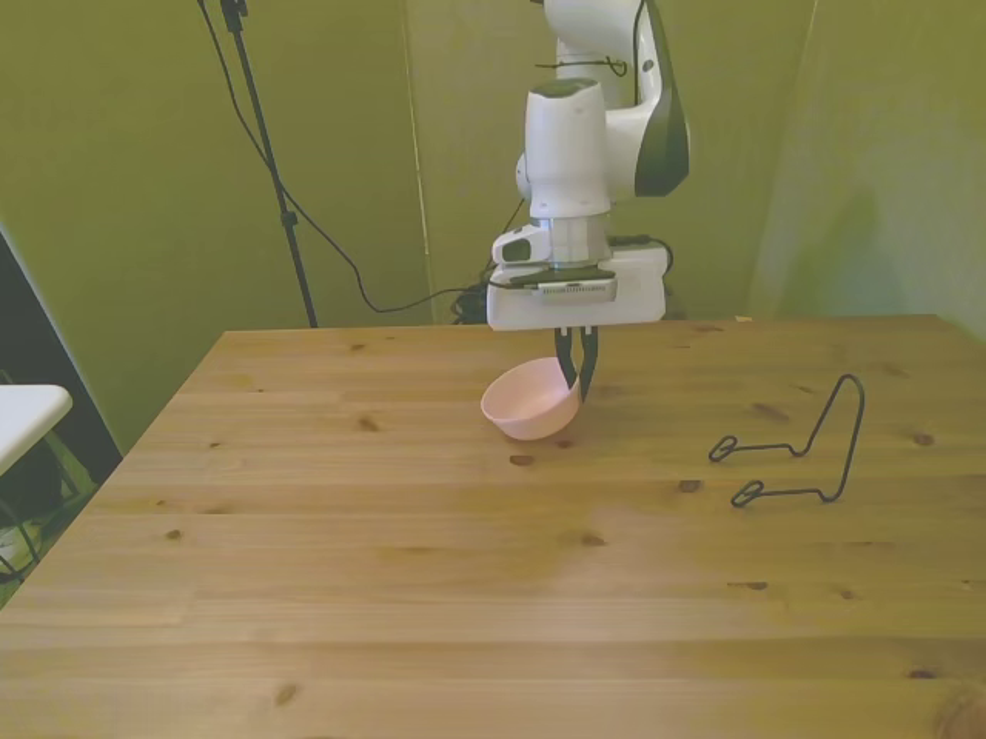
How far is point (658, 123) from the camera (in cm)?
64.6
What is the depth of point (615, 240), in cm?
65.9
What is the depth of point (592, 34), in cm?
74.7
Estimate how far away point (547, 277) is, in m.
0.669
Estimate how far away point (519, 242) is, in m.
0.643
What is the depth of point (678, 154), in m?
0.651
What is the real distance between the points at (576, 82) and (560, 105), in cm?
3.3
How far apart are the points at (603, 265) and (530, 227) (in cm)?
8.8
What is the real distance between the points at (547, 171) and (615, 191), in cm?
12.1
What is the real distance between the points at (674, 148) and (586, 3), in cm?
22.9
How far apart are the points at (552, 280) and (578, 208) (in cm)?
8.9
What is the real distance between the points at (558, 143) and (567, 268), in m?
0.126
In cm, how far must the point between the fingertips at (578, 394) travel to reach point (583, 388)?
1.8
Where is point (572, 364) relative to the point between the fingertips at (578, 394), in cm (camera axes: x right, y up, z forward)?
-1.1, 3.7, -2.6
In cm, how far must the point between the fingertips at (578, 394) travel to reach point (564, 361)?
5.2
